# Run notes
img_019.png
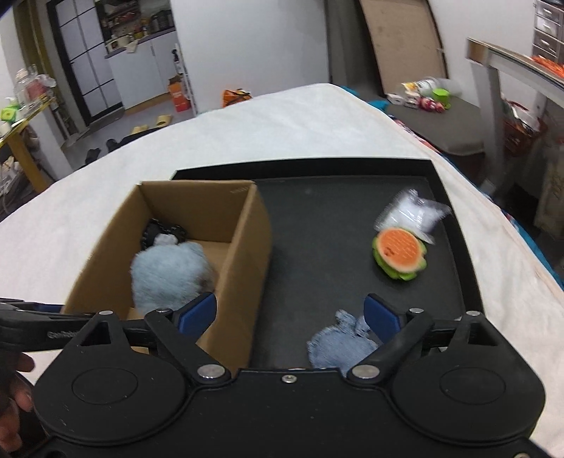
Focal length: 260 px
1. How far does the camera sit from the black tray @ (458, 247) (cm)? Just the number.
25.1
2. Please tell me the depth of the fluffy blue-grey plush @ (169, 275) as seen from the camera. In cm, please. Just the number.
19.6
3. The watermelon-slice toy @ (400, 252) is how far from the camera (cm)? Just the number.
24.4
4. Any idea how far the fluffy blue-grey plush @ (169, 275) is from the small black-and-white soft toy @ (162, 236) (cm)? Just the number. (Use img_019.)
9.1
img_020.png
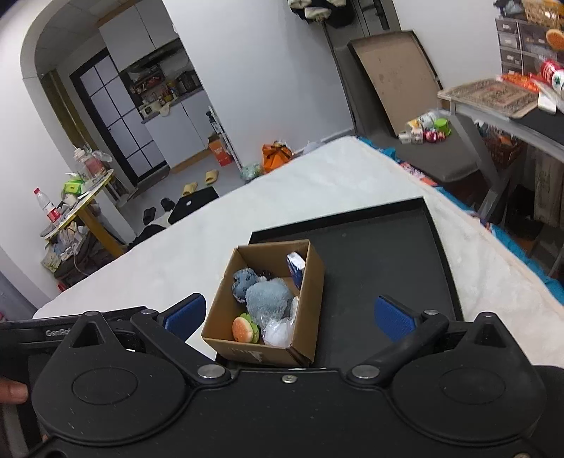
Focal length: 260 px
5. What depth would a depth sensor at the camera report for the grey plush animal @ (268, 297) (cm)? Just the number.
38.8
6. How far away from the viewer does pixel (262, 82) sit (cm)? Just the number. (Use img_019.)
136.5
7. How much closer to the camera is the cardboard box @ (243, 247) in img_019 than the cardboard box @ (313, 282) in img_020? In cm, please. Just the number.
19.7
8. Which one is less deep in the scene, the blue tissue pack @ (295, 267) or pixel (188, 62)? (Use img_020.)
blue tissue pack @ (295, 267)
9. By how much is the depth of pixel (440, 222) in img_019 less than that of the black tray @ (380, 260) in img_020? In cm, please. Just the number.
16.3
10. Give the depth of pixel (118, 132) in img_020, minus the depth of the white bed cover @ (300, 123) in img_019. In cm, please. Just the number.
204.6
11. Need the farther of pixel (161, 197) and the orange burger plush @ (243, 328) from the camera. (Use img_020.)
pixel (161, 197)
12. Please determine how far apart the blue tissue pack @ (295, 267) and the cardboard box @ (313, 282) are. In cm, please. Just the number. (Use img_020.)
3.8
